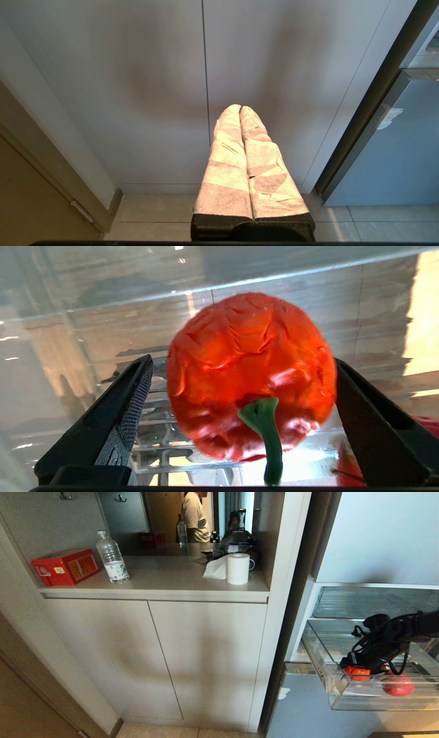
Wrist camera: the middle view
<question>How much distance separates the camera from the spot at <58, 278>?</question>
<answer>Somewhere near 184 mm.</answer>
